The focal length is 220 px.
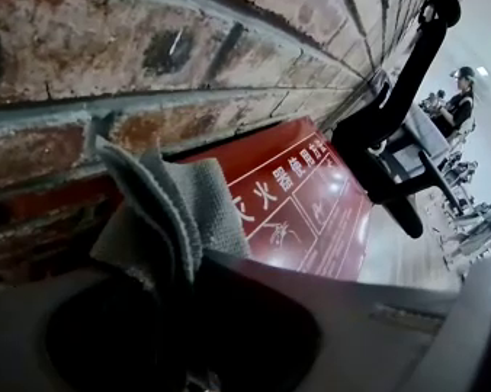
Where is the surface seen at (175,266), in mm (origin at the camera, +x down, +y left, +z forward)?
(28, 25, 82)

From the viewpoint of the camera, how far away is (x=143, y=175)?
75 mm

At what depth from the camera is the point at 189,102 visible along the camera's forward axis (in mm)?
133

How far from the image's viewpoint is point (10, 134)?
5.2cm

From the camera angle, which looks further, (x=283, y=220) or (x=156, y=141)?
(x=283, y=220)

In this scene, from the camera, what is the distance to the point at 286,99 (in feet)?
0.958

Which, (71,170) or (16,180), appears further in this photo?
(71,170)

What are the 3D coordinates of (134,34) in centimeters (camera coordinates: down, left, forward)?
(-6.1, 3.9, 6.0)

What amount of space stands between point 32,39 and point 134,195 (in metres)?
0.066

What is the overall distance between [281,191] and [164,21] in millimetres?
170

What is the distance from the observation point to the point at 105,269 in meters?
0.070

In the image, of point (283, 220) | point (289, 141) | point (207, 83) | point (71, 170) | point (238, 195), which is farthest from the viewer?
point (289, 141)

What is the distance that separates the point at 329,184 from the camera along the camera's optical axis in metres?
0.288

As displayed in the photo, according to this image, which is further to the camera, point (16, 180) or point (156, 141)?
point (156, 141)

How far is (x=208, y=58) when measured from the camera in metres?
0.107

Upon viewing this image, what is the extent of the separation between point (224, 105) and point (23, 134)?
5.90 inches

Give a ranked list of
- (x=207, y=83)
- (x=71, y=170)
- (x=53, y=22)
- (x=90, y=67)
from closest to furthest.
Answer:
(x=53, y=22)
(x=90, y=67)
(x=71, y=170)
(x=207, y=83)

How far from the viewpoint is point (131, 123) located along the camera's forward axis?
0.108m

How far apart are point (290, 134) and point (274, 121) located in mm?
80

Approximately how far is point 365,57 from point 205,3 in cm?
58.4

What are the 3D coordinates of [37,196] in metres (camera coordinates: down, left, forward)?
(0.008, 0.128, 0.098)

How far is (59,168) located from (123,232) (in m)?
0.064

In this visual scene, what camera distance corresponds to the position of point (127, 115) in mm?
99
